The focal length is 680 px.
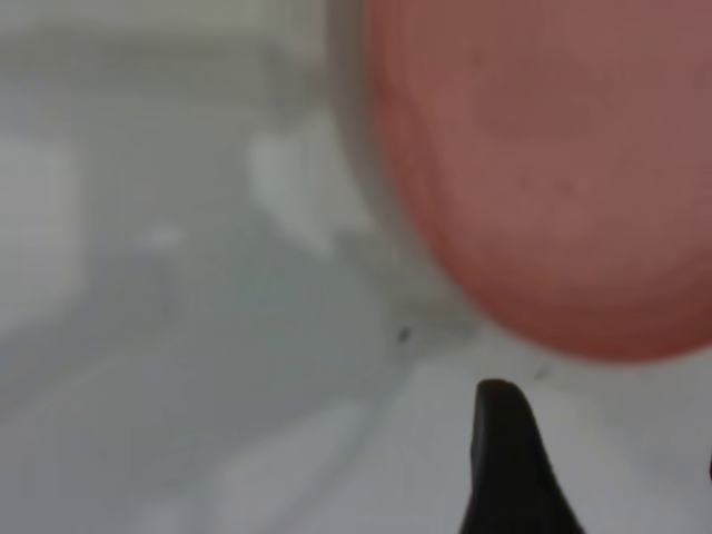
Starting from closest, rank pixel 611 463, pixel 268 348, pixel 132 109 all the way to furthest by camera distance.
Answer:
pixel 132 109 < pixel 268 348 < pixel 611 463

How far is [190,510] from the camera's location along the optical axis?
22.1 cm

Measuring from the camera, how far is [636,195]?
0.248 meters

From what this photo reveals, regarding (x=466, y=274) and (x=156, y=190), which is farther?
(x=466, y=274)

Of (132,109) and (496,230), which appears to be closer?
(132,109)

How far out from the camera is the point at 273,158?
0.208 meters

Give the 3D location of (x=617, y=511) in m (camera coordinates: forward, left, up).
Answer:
(0.275, -0.101, -0.094)

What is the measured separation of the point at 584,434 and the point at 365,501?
0.291ft

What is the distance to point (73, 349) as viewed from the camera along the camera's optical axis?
20.1cm

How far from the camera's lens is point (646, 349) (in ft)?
0.809

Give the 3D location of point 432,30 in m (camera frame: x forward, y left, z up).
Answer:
(0.213, -0.021, 0.076)

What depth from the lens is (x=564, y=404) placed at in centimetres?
25.7

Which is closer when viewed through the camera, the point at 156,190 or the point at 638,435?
the point at 156,190

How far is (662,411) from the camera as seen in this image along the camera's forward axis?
0.272m

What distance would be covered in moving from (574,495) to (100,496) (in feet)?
0.566

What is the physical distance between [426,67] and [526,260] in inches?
2.94

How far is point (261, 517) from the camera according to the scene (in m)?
0.229

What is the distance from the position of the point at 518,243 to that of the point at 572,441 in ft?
0.271

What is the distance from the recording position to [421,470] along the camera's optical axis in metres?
0.244

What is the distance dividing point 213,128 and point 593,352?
0.150m

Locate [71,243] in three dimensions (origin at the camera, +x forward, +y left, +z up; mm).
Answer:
(196, 83, 9)

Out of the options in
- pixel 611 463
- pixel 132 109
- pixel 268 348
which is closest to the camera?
pixel 132 109
